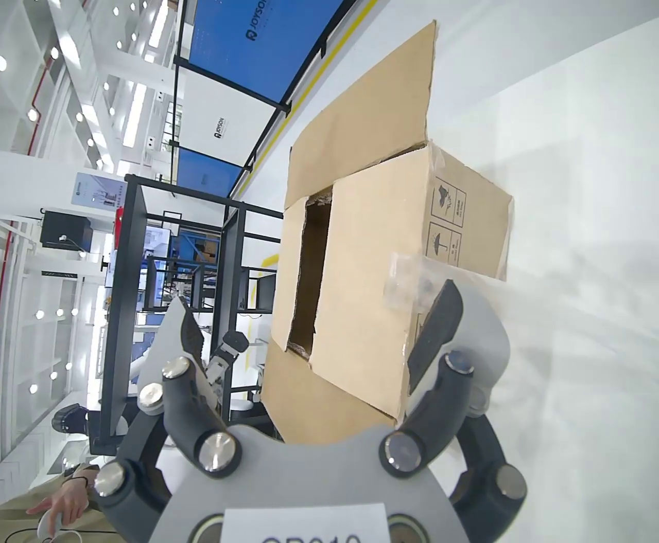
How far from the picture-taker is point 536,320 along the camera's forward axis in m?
0.250

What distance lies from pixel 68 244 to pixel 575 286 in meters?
3.467

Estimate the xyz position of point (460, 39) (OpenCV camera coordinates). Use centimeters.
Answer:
(60.6, -98.5, 103.7)

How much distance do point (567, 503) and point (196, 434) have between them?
0.349 metres

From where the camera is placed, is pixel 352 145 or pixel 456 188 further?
pixel 352 145

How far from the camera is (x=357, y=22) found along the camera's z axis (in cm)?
181.8

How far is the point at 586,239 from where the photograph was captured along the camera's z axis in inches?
8.76

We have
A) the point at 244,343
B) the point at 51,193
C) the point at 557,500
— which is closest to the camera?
the point at 557,500

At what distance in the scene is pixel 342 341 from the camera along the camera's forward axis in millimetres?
265

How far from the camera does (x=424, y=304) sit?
19.5 cm

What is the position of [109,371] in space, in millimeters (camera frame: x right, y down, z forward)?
(-563, 290, 619)

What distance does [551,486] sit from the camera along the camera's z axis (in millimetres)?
212

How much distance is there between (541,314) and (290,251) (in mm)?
331

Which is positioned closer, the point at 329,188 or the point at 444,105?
the point at 329,188

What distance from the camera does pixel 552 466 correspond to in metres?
0.216

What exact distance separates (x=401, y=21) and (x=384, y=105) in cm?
174.9

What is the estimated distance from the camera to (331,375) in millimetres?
274

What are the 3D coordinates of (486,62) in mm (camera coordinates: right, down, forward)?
(645, -787, 928)

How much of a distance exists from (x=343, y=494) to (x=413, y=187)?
0.682ft

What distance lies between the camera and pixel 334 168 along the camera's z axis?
1.056ft

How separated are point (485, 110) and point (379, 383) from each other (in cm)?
37.3

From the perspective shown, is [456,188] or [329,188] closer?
[456,188]

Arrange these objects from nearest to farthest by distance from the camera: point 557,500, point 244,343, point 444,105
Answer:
1. point 557,500
2. point 244,343
3. point 444,105
